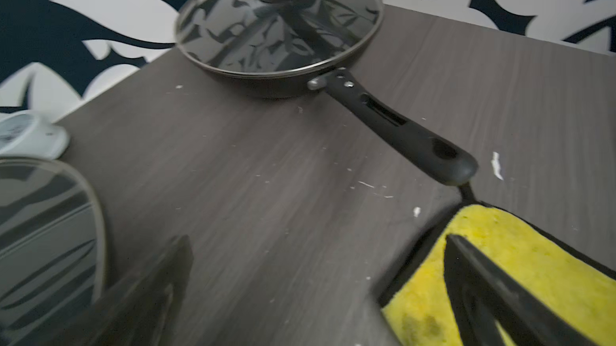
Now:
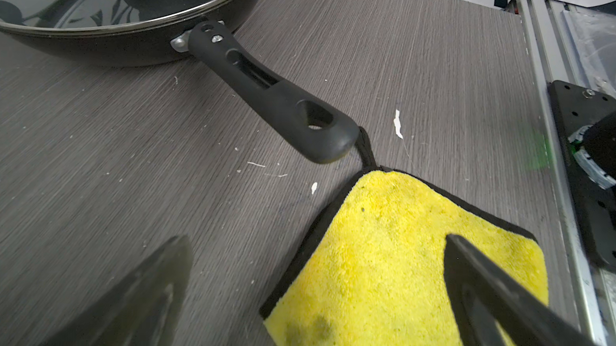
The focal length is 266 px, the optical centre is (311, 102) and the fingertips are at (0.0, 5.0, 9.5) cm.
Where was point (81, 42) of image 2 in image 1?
[251, 81]
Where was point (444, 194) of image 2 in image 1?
[549, 237]
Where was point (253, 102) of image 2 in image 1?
[385, 136]
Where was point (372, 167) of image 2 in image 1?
[472, 201]
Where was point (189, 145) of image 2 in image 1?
[313, 161]
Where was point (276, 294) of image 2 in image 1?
[392, 289]
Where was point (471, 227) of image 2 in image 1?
[580, 274]
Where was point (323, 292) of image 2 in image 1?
[432, 297]
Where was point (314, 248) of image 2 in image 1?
[422, 260]
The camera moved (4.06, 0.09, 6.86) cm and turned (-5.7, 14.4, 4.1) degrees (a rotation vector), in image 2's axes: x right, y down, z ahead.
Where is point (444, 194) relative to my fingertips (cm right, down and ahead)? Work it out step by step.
Same point in image 1: (549, 237)
Lens distortion: small, but non-square pixels can throw off triangulation
Depth ≈ 22.5 cm
Right of the camera ≈ 11.3 cm
Down from the camera ≈ 7.4 cm
From the fingertips = (right, down, depth) - fingertips = (11.3, 7.4, 22.5) - (0.0, 5.0, 9.5) = (11.3, 2.4, 13.0) cm
Between the fingers? no
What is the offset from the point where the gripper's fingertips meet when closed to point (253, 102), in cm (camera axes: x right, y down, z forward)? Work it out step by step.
Same point in image 1: (385, 136)
Lens distortion: small
Corrected for the turn = (385, 136) rotated by (5.7, -14.4, -4.1) degrees = (317, 106)
Disparity in x = 317 - 253 = 64 px
Pixels from centre = 317 - 311 = 6 px
Depth = (focal length * move right - pixels from centre * move ahead) / disparity = (266 * 4.06 - 6 * 6.86) / 64 = (1079.96 - 41.16) / 64 = 1038.8 / 64 = 16.2 cm
Right of the camera = (x - centre x) * depth / focal length = (253 - 311) * 16.2 / 266 = -3.5 cm
Down from the camera = (y - centre y) * depth / focal length = (102 - 102) * 16.2 / 266 = 0.0 cm
From the fingertips = (right, down, depth) - fingertips = (-3.5, 0.0, 16.2) - (0.0, 5.0, 9.5) = (-3.5, -5.0, 6.7) cm
Between the fingers? no
